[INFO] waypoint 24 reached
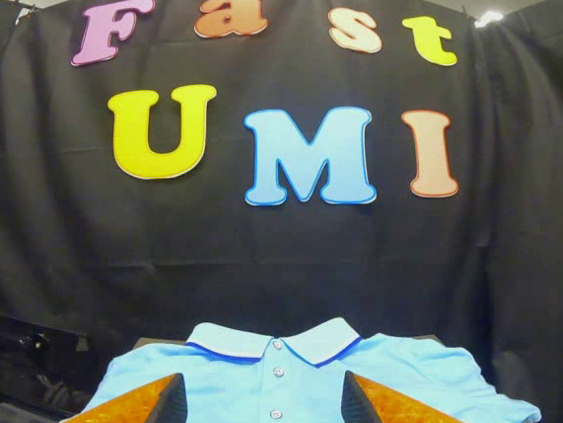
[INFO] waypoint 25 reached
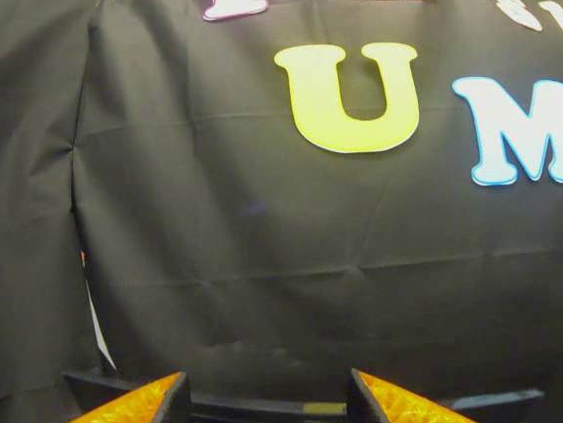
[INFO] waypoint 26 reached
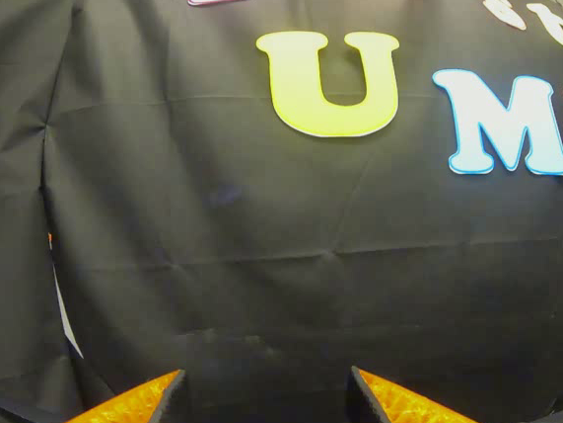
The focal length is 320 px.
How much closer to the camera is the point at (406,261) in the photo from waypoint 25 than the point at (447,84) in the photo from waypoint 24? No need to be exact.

227 mm.

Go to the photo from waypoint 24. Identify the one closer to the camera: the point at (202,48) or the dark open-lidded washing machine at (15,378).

The dark open-lidded washing machine at (15,378).

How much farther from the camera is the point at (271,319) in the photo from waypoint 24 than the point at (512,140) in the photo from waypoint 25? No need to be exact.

283 mm.

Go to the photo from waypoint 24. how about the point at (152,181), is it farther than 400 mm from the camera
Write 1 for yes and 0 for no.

1

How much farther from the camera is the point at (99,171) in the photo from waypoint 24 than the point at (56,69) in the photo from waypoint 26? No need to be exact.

264 mm.

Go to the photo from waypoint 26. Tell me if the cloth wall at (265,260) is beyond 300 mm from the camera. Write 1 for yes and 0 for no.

1

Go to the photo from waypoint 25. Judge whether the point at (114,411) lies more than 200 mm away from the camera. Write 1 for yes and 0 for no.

0

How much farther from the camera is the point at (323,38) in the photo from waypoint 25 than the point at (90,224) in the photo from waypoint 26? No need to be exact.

124 mm.

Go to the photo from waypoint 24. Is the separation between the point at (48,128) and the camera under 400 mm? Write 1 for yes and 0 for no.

0

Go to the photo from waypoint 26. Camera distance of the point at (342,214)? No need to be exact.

657 mm.

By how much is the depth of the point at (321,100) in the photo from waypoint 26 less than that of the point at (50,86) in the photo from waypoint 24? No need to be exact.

116 mm.

